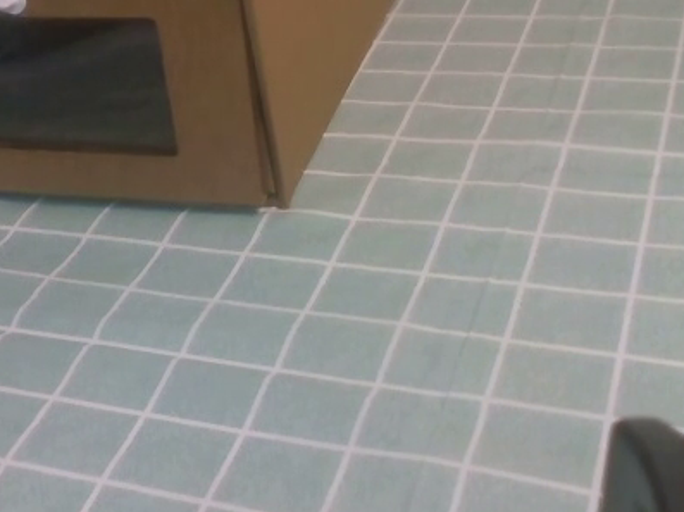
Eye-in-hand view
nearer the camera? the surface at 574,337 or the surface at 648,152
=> The surface at 574,337
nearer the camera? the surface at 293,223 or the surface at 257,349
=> The surface at 257,349
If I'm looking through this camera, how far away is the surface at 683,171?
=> 56.0 cm
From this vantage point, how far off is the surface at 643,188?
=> 55.1 cm
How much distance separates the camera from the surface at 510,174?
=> 57.5 cm
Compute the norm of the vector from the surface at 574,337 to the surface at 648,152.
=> 15.6 cm
